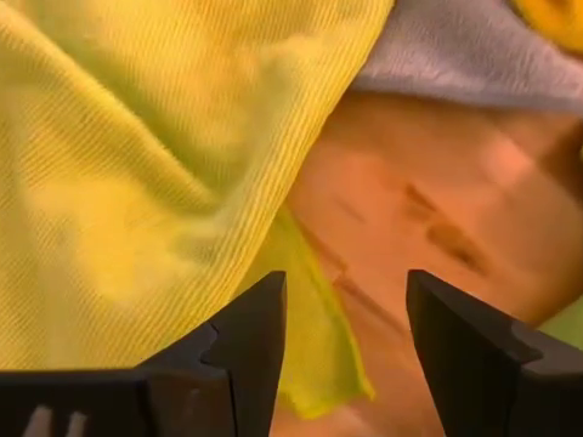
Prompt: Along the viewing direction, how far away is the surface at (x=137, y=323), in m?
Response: 0.138 metres

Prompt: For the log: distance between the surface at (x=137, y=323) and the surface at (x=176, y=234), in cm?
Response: 3.5 centimetres

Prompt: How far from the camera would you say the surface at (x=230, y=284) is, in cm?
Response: 13.6 centimetres

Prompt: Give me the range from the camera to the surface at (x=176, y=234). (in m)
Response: 0.152 metres

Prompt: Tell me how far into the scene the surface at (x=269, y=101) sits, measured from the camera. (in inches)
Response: 5.8 inches

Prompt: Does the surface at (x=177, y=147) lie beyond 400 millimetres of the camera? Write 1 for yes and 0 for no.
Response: 0

